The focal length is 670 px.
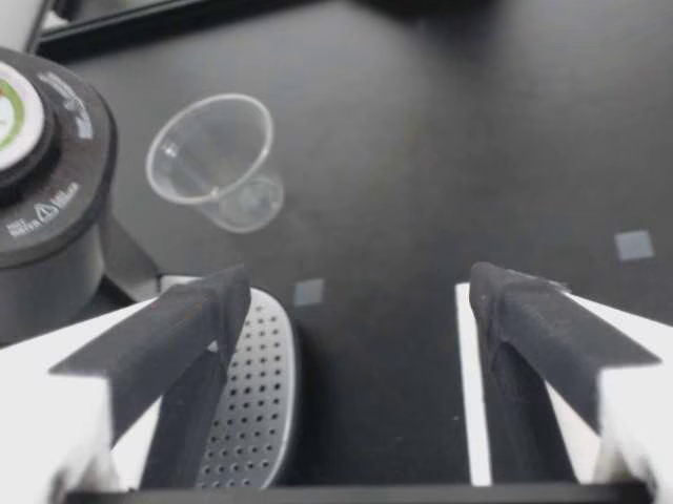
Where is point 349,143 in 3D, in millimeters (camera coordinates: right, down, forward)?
(-6, -83, 528)

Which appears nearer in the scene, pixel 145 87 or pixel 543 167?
pixel 543 167

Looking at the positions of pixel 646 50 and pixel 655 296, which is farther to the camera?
pixel 646 50

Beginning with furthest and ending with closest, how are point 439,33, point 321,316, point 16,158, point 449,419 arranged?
point 439,33 > point 321,316 > point 449,419 > point 16,158

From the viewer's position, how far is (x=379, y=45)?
0.575m

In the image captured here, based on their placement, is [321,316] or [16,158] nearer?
[16,158]

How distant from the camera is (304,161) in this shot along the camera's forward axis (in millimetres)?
532

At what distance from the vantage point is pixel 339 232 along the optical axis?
1.601ft

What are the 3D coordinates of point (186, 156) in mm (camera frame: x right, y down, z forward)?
(-127, -68, 497)

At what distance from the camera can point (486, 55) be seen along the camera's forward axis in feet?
1.754

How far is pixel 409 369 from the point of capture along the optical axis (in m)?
0.420

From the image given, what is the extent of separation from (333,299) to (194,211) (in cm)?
15.4

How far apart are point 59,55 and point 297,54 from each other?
28.2 centimetres

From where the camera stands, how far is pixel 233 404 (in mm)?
409

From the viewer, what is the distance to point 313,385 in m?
0.433

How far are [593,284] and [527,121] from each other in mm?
140

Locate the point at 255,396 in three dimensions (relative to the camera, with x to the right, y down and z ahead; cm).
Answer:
(-6.2, 9.0, 40.7)

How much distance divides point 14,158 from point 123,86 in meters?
0.473

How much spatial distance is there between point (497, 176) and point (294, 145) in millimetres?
169

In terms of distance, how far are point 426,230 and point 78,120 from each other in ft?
0.912

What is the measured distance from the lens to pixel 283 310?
17.06 inches

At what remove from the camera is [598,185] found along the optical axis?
0.448m

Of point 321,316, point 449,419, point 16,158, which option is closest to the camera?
point 16,158
